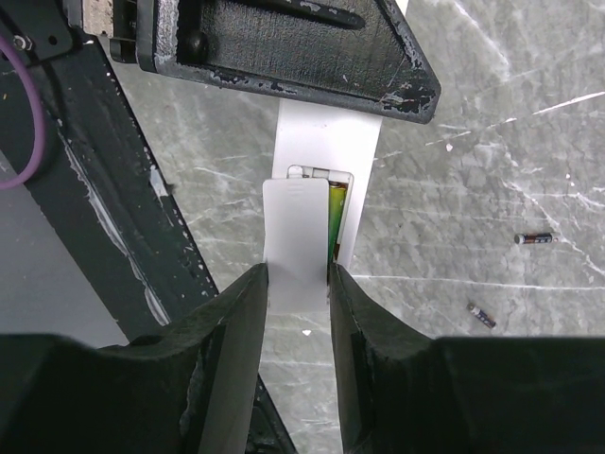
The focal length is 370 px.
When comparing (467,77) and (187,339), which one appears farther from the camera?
(467,77)

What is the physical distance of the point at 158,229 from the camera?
1.172ft

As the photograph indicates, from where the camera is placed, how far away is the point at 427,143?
1.085 feet

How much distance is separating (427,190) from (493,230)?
8.5 cm

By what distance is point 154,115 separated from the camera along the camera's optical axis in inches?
12.38

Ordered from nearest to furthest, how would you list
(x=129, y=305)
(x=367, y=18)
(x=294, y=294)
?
(x=367, y=18), (x=294, y=294), (x=129, y=305)

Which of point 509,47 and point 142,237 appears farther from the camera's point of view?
point 142,237

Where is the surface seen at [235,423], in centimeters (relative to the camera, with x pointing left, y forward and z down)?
(1.7, 8.7, 4.7)

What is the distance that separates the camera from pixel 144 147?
324 mm

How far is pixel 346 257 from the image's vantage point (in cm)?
15.4

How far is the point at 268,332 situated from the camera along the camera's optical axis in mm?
417

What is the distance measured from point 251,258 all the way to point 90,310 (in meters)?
0.185

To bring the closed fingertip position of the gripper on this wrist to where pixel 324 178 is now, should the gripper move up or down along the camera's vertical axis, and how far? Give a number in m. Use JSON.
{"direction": "up", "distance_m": 0.036}

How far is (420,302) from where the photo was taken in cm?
40.5

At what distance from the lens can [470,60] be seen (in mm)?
302

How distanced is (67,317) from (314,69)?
41.5cm

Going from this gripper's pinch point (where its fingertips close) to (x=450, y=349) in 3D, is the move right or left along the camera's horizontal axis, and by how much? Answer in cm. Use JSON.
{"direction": "right", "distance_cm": 1.8}

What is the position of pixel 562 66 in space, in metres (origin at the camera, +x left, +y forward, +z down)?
(-0.211, 0.307, -0.132)

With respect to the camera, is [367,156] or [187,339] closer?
[187,339]

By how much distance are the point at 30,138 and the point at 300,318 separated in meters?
0.303

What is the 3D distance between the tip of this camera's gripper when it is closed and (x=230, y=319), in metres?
0.062

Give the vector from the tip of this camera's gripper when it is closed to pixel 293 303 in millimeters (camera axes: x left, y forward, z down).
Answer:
(2, 11, 15)

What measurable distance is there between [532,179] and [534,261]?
94 millimetres

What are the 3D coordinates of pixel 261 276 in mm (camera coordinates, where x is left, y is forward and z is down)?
(17, 128, 18)

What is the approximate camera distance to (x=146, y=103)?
31.0cm

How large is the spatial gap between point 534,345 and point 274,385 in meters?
0.463

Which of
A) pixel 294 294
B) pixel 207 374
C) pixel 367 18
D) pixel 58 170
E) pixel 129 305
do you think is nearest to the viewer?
pixel 207 374
